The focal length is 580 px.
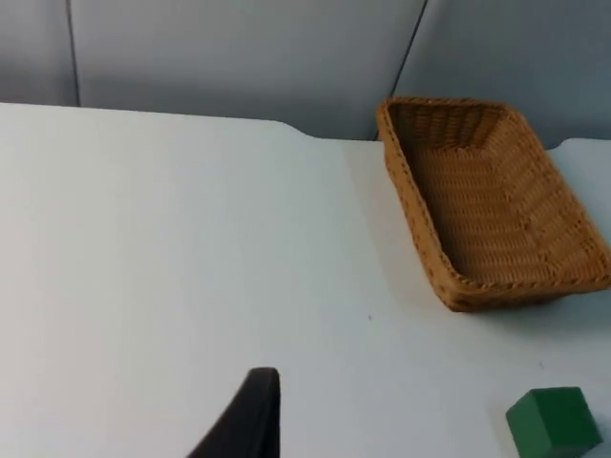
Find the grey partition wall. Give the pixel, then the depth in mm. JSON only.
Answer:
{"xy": [240, 52], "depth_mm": 732}

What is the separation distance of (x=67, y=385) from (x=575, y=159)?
701 mm

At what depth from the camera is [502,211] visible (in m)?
0.715

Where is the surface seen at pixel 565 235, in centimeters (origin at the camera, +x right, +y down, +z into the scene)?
(28.4, -0.5, 65.4)

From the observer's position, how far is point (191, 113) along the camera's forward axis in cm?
79.2

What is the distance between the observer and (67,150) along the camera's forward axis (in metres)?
0.656

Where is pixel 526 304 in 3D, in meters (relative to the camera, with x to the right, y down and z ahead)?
(0.230, 0.069, 0.624)

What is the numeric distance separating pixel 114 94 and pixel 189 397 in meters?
0.442

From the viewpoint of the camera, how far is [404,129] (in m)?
0.755

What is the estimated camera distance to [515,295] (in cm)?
56.8

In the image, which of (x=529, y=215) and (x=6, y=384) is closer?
(x=6, y=384)

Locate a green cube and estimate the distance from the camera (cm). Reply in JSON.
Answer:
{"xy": [554, 422], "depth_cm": 48.6}

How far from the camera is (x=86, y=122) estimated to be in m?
0.691

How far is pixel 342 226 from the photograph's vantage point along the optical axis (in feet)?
2.150

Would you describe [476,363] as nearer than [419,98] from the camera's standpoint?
Yes

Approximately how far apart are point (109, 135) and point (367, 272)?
0.339m

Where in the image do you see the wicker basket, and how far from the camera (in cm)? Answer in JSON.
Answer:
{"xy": [492, 204], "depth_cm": 72.0}

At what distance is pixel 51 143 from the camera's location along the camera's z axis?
0.658m

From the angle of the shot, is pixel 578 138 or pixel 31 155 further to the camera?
pixel 578 138

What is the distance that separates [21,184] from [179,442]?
1.067ft
